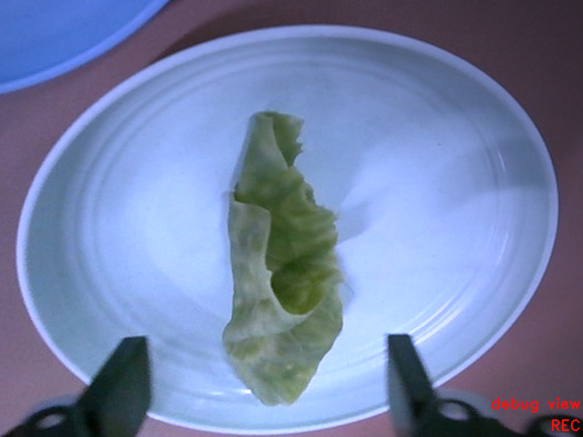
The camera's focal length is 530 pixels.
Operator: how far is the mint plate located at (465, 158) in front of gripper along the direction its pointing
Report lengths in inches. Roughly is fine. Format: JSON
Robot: {"answer_in": 1}
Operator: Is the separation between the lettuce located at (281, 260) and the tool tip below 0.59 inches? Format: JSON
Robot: {"answer": false}
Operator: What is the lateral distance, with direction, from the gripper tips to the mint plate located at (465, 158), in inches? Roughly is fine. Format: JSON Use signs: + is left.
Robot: {"left_in": -3}
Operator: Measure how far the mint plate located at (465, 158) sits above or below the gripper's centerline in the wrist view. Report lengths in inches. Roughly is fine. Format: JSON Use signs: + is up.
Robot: {"up_in": 2}
